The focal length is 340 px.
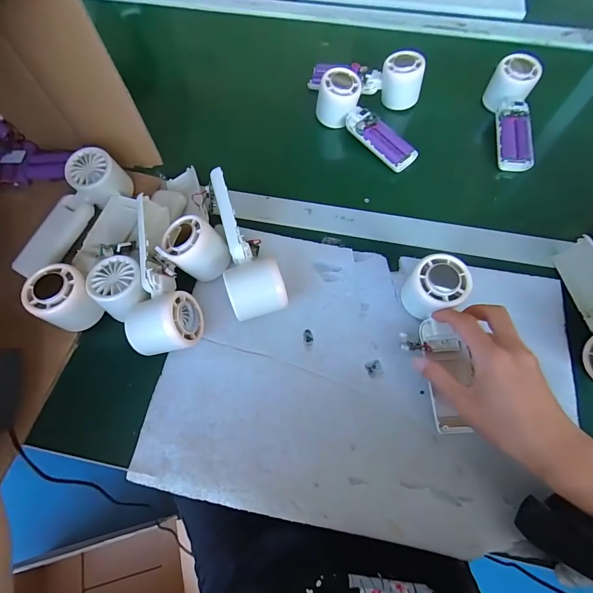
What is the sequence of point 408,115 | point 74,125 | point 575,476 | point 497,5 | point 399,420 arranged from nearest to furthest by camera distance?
point 575,476 < point 399,420 < point 74,125 < point 408,115 < point 497,5

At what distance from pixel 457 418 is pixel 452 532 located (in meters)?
0.095

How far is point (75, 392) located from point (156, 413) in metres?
0.093

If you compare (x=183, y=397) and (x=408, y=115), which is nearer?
(x=183, y=397)

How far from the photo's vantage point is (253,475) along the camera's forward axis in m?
0.312

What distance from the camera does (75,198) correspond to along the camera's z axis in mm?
400

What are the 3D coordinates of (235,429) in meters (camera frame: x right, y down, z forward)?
(-0.058, 0.127, 0.327)

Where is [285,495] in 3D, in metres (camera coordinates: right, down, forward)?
(-0.010, 0.178, 0.307)

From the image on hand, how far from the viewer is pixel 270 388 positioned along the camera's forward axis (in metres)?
0.340

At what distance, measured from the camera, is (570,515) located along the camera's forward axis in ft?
0.852

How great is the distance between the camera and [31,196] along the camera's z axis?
1.486 ft

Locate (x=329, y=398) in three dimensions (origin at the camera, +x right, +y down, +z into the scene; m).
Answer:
(0.033, 0.100, 0.337)

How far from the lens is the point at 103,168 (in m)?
0.394

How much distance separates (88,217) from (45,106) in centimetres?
14.3

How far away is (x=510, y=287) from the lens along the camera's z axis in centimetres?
38.6

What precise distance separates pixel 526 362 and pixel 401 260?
173 mm

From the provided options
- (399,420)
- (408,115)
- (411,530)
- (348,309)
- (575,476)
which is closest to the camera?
(575,476)

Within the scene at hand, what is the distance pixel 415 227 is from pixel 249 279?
22.6 centimetres

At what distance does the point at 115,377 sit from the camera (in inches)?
14.14

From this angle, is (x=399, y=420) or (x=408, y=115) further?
(x=408, y=115)

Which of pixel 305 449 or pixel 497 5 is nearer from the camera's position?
pixel 305 449

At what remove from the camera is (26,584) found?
0.803 meters

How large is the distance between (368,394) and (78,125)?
1.518ft
